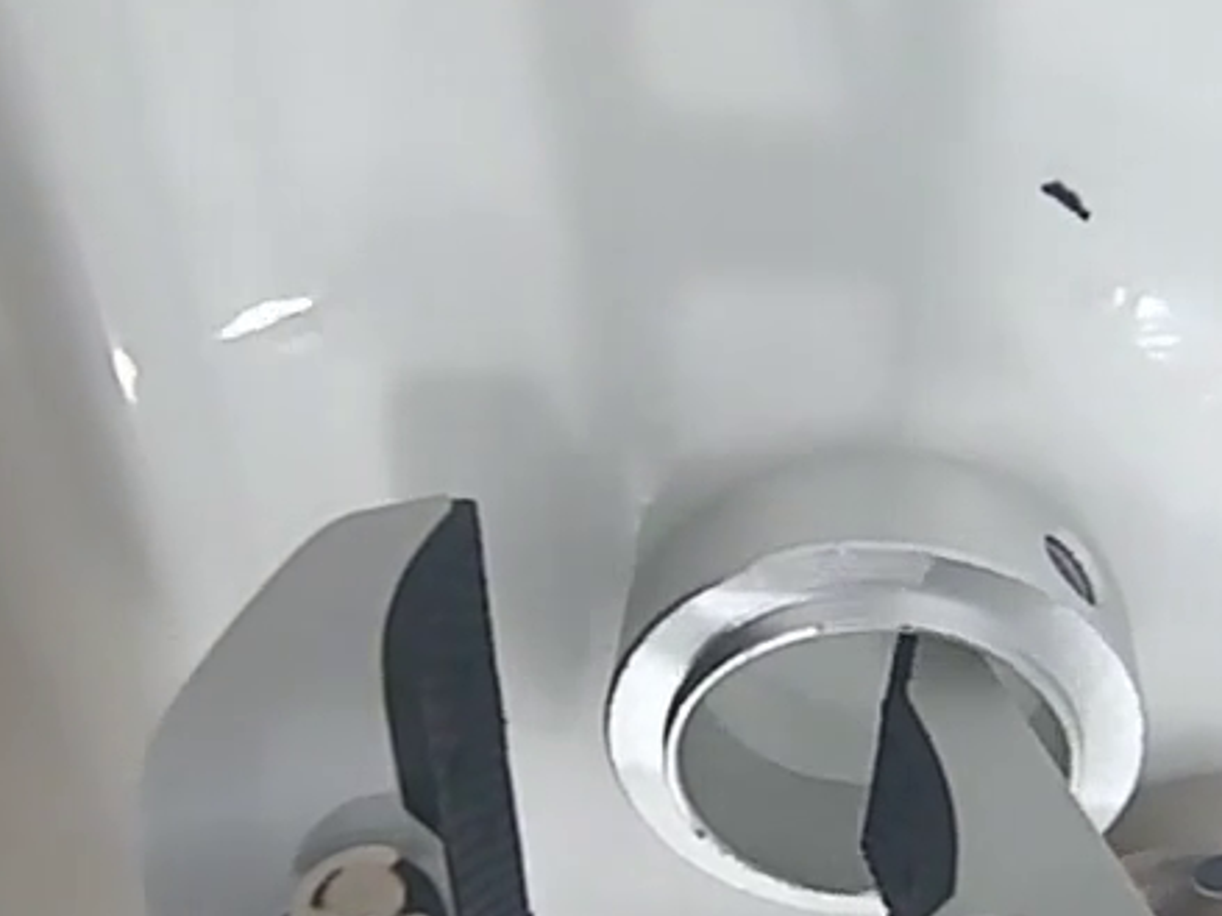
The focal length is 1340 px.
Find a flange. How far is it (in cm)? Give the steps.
Position in the image: (766, 616)
Edges: (612, 758), (1115, 585)
Span in pixels = sqrt((1115 - 612)^2 + (758 - 585)^2) = 532 px
Real span ≈ 4.9 cm
Depth = focal length * real span / span in pixels = 1340 * 4.9 / 532 = 12.3 cm
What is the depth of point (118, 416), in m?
0.123
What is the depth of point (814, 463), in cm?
11.9
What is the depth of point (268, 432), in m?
0.123
